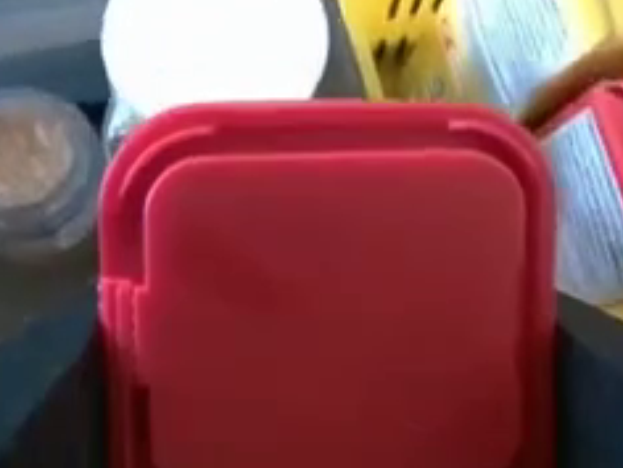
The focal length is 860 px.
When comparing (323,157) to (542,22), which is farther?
(542,22)

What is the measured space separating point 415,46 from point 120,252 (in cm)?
19.0

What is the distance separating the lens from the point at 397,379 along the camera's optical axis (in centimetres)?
8.7

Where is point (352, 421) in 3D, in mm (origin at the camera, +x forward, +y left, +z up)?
(87, -4, -18)

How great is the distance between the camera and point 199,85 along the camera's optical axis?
15.9cm

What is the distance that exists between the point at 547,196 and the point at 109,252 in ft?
0.15

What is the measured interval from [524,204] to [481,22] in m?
0.13

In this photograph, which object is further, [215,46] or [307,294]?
[215,46]

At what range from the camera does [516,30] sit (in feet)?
0.62

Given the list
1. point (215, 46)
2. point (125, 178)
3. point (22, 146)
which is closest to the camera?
point (125, 178)

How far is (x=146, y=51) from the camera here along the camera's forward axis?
0.524 ft

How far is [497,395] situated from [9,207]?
0.14 metres

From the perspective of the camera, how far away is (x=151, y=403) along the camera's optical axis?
0.08 metres

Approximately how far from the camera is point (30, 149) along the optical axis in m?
0.20

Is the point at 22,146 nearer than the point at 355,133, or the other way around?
the point at 355,133

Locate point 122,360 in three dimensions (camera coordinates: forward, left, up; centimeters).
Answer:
(8.6, 1.9, -1.3)

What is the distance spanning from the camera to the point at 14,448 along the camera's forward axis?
64 mm

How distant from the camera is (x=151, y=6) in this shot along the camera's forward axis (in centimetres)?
16.2

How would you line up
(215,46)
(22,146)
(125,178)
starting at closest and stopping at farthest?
(125,178) → (215,46) → (22,146)

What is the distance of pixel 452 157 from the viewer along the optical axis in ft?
0.28

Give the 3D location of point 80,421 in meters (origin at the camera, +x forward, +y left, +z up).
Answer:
(0.080, 0.022, -0.018)

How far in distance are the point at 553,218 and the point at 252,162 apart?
3.2 cm

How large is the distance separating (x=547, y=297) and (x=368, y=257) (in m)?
0.02
